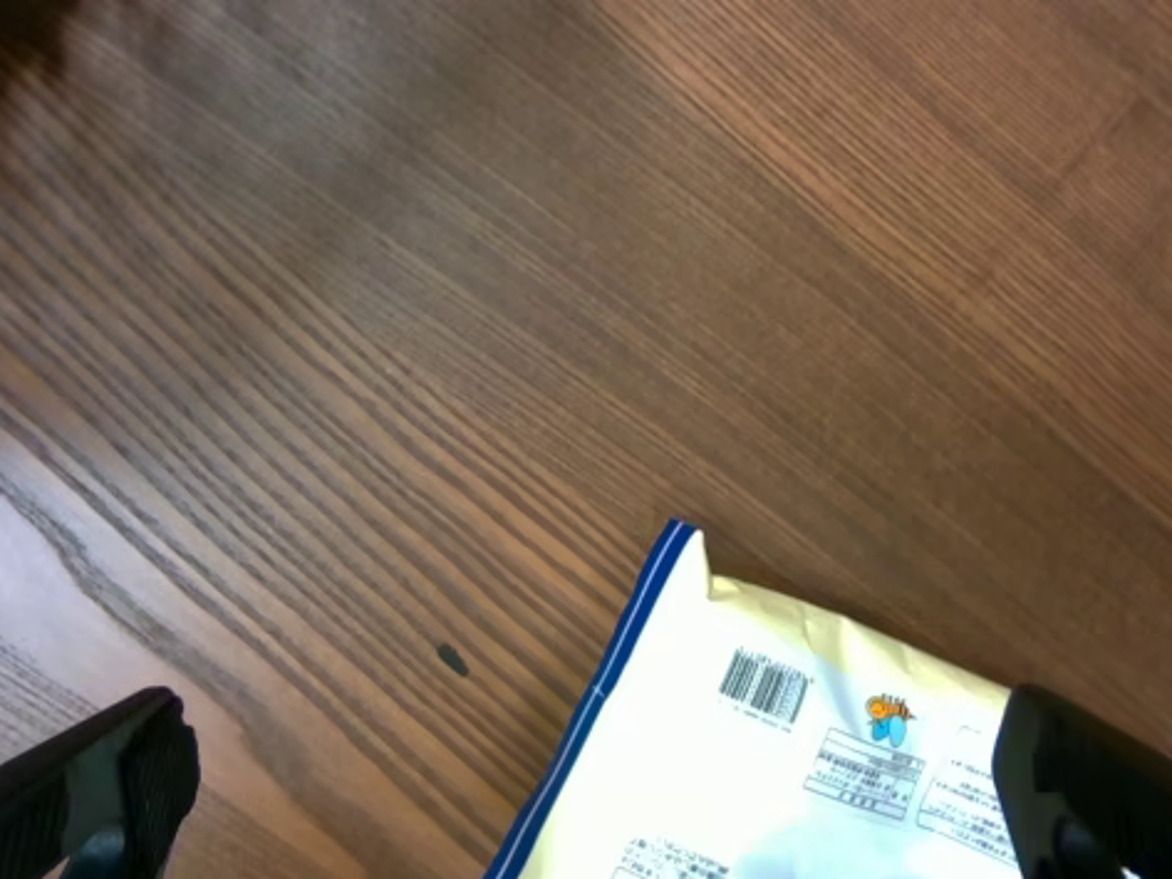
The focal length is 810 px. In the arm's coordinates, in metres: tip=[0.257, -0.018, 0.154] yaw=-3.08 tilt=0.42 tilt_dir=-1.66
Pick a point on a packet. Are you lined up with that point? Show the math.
Packet: at (774, 758)
Spot straight below the gripper: (558, 526)
Error right in the picture ≈ 0.065 m
Error up in the picture ≈ -0.067 m
Picture right, in the arm's axes = (cos(yaw), sin(yaw)) = (cos(-3.08), sin(-3.08)) = (-0.998, -0.062)
Picture up, in the arm's axes = (-sin(yaw), cos(yaw)) = (0.062, -0.998)
Move = error right × picture right + error up × picture up = 0.065 × (-0.998, -0.062) + (-0.067) × (0.062, -0.998) = (-0.069, 0.063) m
Goal = tip + move = (0.257, -0.018) + (-0.069, 0.063) = (0.188, 0.045) m
Length of the move = √((-0.069)² + 0.063²) = 0.093 m
Lined up (within 0.02 m)? 0.093 ≥ 0.02, so no
